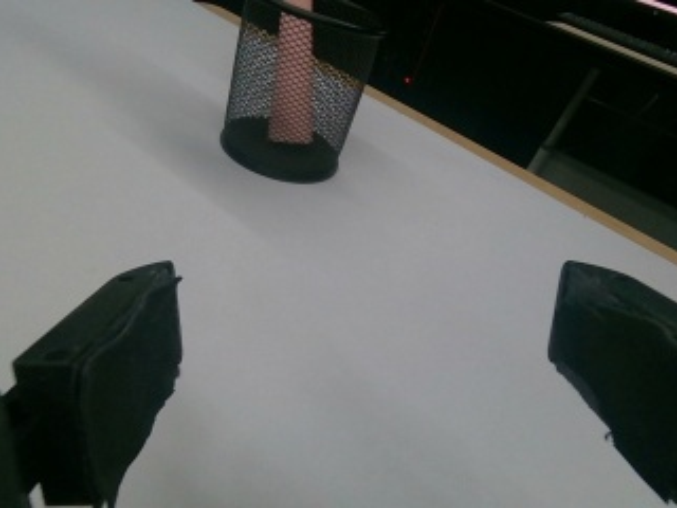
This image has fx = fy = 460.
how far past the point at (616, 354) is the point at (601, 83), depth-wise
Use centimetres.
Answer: 135.9
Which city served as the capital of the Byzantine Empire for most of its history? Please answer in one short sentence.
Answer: Constantinople served as the capital of the Byzantine Empire for most of its history.
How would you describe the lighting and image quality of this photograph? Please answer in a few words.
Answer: Dim lighting, slightly soft and grainy.
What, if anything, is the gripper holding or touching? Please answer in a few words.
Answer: Nothing at all.
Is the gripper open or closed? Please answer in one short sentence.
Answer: The gripper is open, with its two jaws spread apart.
